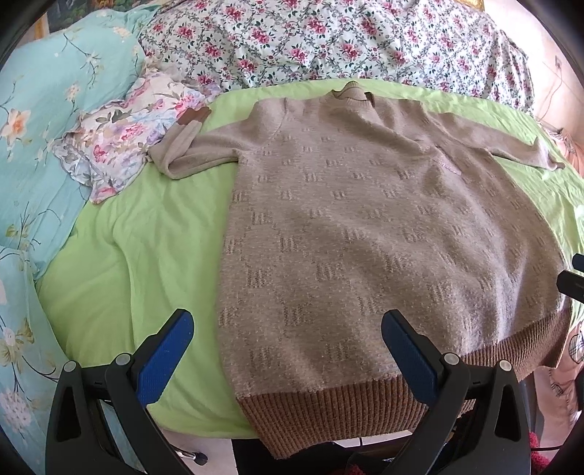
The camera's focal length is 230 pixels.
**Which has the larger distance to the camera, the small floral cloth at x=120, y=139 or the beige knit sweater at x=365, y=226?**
The small floral cloth

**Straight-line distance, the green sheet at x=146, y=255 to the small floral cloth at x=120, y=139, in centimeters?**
35.9 centimeters

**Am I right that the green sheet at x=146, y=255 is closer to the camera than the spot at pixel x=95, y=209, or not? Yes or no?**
Yes

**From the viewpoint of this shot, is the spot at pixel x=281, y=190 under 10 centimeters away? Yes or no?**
No

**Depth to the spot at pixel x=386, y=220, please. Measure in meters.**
0.209 meters

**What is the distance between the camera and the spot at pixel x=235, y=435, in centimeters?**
11.9 centimeters

